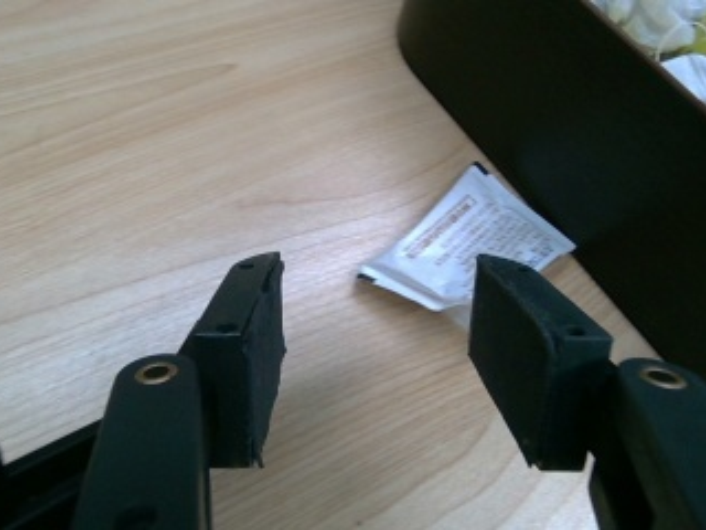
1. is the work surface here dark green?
No, it's light wood grain.
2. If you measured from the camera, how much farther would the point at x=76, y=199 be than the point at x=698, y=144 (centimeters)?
Approximately 2.3 centimeters.
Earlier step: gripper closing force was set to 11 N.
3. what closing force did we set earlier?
The closing force was set to 11 N.
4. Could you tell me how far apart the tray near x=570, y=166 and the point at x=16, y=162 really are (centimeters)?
Approximately 17.2 centimeters.
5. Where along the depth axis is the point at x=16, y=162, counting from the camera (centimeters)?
Approximately 14.3 centimeters.
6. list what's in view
A white printed packet, a dark open container with whitish items in it, a wood-look surface and two black gripper fingers.
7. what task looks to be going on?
Looks like the gripper is moving in to pick up the small white packet, possibly to put it in the dark container.
